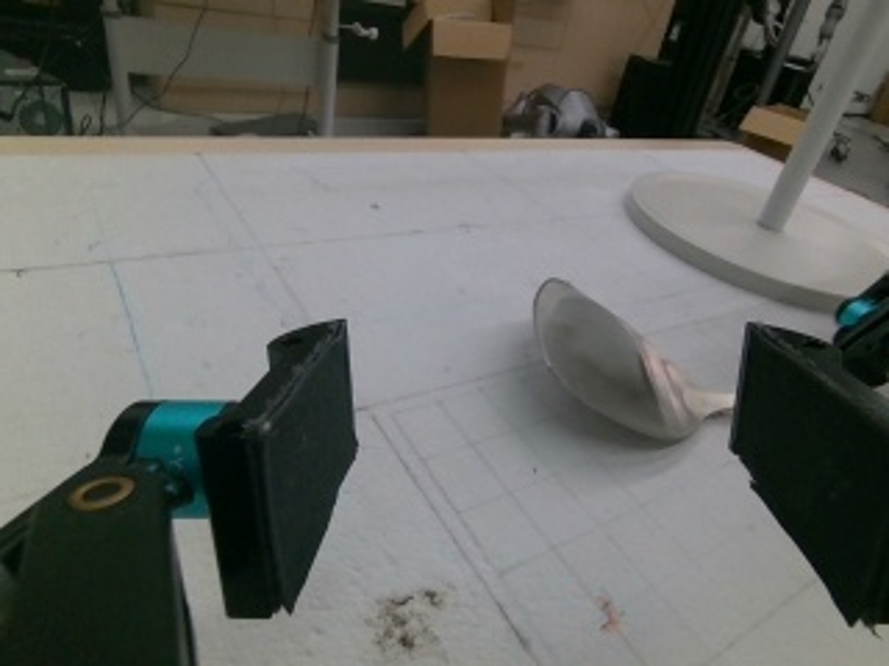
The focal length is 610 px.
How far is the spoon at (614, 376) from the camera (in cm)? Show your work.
Physical size ≈ 3.3 cm
Edges: (592, 410), (642, 336)
Apparent size = √((642 - 592)² + (410 - 336)²) = 89 px
Distance = focal length × physical size / apparent size = 610 × 3.3 / 89 = 22.6 cm
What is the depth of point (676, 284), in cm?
35.9
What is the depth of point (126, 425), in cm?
7.7
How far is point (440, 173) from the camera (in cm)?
43.9
